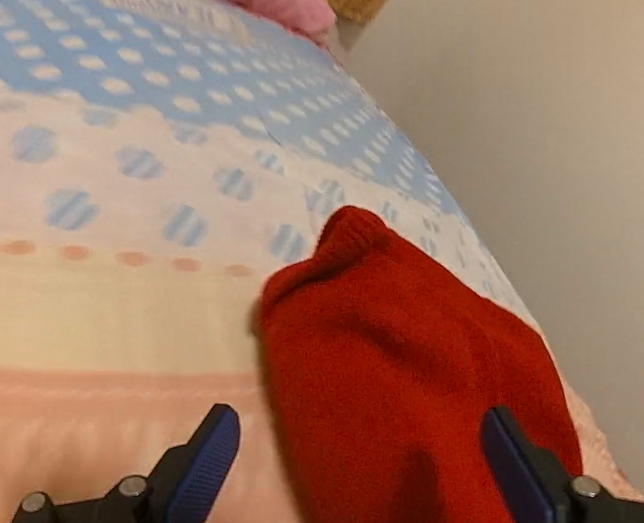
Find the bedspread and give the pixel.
(60, 321)

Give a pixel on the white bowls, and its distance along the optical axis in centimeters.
I can't tell, because I don't see any white bowls.

